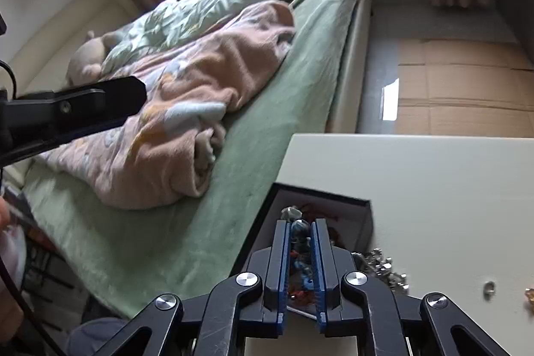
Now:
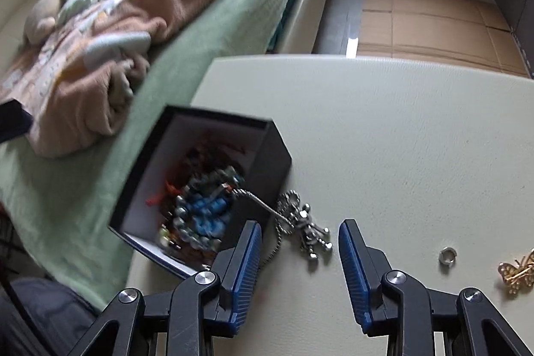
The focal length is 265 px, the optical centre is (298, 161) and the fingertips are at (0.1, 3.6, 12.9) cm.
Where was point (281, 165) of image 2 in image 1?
[369, 230]
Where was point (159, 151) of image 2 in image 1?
[266, 219]
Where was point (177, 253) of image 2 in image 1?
[293, 302]
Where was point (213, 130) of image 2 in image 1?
[312, 203]
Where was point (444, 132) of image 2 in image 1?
[484, 194]
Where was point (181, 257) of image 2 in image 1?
[295, 305]
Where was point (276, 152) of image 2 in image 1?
[369, 221]
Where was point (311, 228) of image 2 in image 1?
[392, 275]
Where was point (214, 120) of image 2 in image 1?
[315, 196]
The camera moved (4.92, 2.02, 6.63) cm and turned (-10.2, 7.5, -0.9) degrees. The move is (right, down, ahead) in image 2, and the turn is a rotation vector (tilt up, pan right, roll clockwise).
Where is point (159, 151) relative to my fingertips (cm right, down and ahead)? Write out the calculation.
Same point in image 1: (266, 219)
Lens distortion: too large to triangulate
Depth by eye ≈ 19.9 cm
Right of the camera ≈ -11.6 cm
Down from the camera ≈ -0.9 cm
From the fingertips = (right, down, depth) - fingertips = (-11.6, -0.9, 19.9) - (0.1, 3.6, 12.9) = (-11.7, -4.5, 7.0) cm
Would closing now pinch that exact spot? no
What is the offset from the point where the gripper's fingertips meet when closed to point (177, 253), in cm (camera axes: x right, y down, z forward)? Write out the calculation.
Same point in image 1: (293, 302)
Lens distortion: too large to triangulate
Depth by eye ≈ 17.6 cm
Right of the camera ≈ -9.1 cm
Down from the camera ≈ 6.9 cm
From the fingertips = (right, down, depth) - fingertips = (-9.1, 6.9, 17.6) - (0.1, 3.6, 12.9) = (-9.2, 3.3, 4.7) cm
Would closing now pinch that exact spot? no
